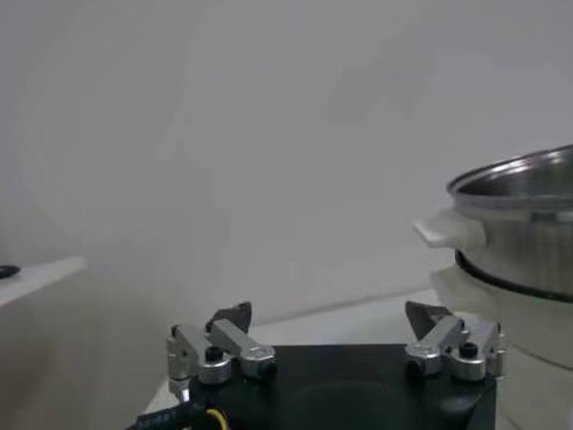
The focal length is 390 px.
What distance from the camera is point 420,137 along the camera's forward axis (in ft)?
2.089

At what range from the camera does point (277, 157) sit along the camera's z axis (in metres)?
0.656

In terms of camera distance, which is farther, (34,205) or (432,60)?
(34,205)

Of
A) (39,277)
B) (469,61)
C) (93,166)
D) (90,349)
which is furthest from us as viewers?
(90,349)

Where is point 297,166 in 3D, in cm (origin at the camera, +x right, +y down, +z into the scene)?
(1.9, -8.2, 65.7)

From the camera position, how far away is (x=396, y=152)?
643 millimetres

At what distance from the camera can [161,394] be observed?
0.548 m

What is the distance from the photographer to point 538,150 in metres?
0.630

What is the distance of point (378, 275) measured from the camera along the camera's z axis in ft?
2.222

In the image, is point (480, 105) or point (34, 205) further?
point (34, 205)

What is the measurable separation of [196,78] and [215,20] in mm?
96

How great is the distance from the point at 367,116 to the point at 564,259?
1.470 feet

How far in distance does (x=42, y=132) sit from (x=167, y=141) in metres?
0.213

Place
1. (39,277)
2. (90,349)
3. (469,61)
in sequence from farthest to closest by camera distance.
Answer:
(90,349) → (469,61) → (39,277)

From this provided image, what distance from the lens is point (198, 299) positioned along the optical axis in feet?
2.315

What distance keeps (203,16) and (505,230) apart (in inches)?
22.32

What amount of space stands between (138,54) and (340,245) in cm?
46.2

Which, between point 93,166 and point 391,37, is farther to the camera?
point 93,166

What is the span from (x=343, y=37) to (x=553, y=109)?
0.368m

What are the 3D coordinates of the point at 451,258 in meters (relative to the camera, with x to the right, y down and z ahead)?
(0.291, 0.077, 0.663)

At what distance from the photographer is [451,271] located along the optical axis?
0.358 metres

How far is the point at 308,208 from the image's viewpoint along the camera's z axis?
0.667 meters

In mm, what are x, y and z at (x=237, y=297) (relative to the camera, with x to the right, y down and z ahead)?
(-88, 149, 700)
